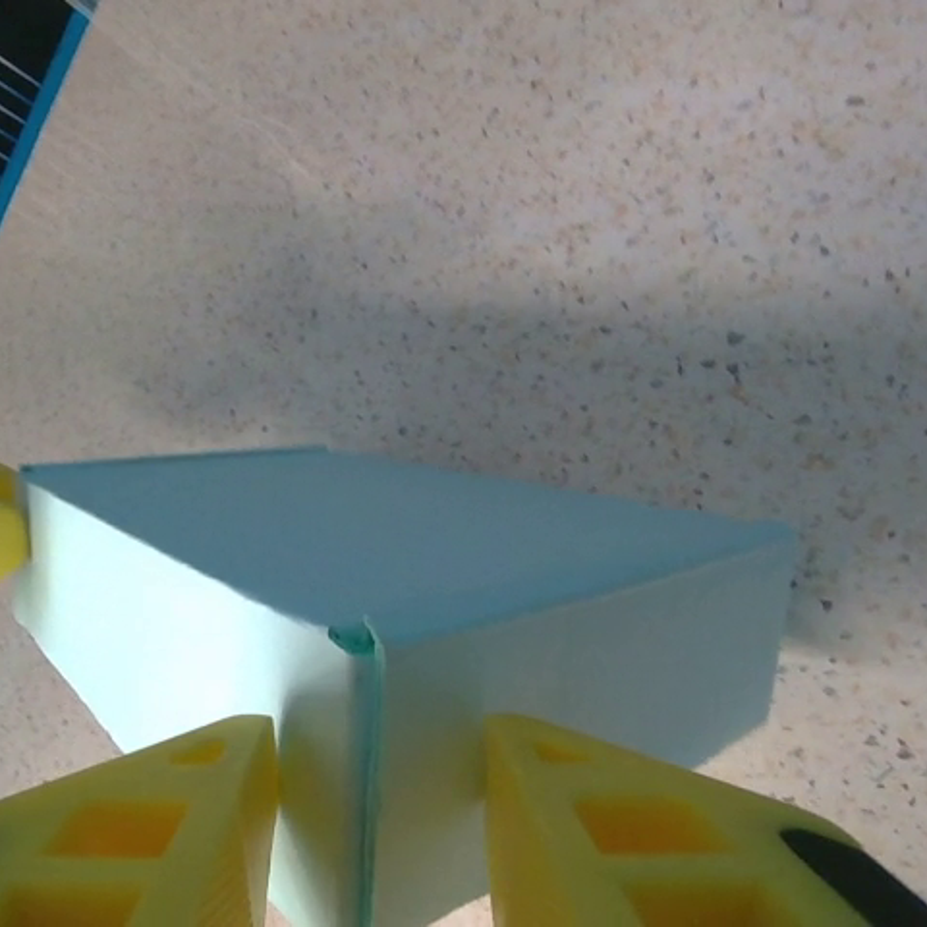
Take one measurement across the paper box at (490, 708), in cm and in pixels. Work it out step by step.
Physical span ≈ 14.5 cm
Edge pixels: (48, 656), (733, 738)
Span in pixels = √((733 - 48)² + (738 - 656)²) = 690 px
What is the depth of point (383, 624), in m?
0.089
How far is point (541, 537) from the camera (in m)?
0.140
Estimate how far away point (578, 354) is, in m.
0.231
